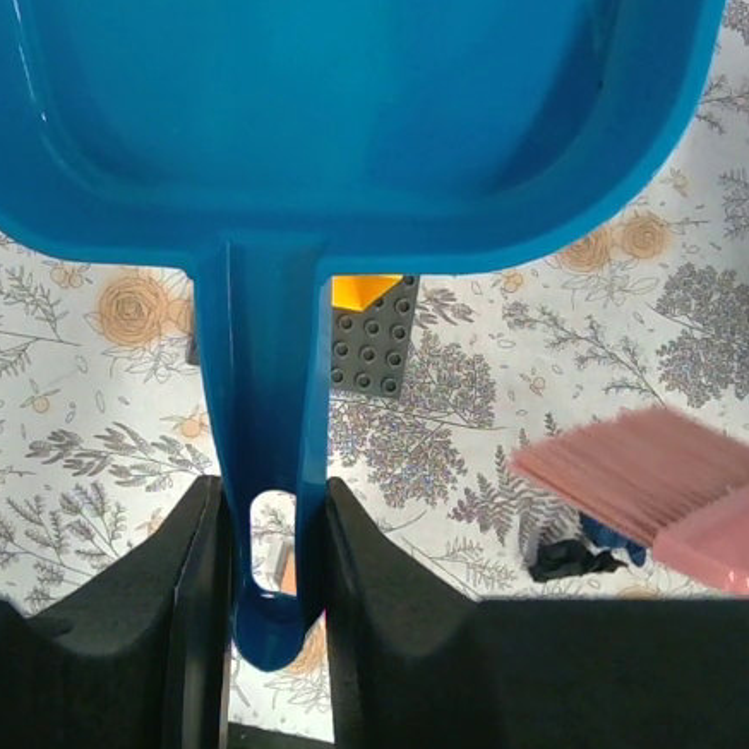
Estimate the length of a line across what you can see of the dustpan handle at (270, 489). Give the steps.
Real size ≈ 7.8 cm
Edge pixels: (258, 235), (280, 668)
Size in the image = √((280 − 258)² + (668 − 235)²) = 434 px
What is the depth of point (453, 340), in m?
0.453
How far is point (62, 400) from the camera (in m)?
0.436
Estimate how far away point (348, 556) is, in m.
0.099
